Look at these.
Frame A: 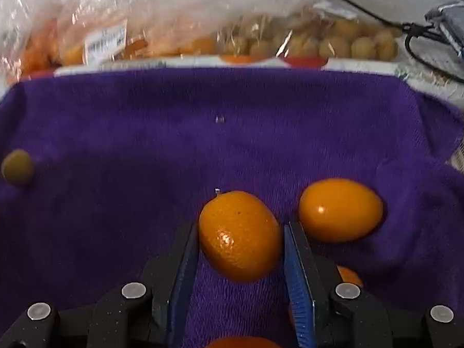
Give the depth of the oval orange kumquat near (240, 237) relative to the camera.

About 0.112 meters.

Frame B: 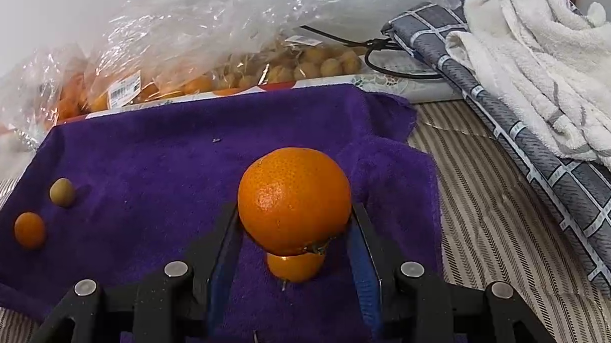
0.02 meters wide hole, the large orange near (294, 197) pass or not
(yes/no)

No.

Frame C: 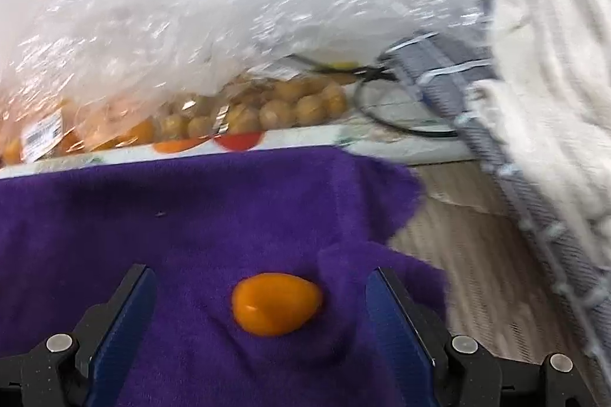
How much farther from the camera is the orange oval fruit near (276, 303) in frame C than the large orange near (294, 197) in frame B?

0.065 meters.

